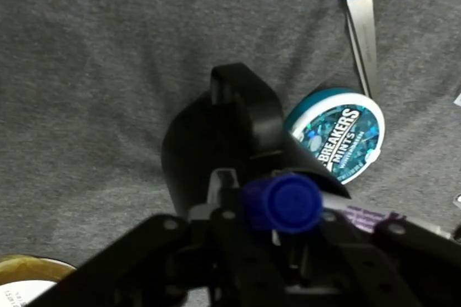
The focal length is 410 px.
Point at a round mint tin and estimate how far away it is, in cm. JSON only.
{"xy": [336, 119], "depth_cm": 28.1}
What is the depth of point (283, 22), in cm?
25.6
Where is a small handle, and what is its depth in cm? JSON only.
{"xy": [237, 87], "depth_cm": 19.8}
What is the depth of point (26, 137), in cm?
25.8
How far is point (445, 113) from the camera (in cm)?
32.6
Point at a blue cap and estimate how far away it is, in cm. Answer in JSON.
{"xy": [282, 198], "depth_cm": 13.6}
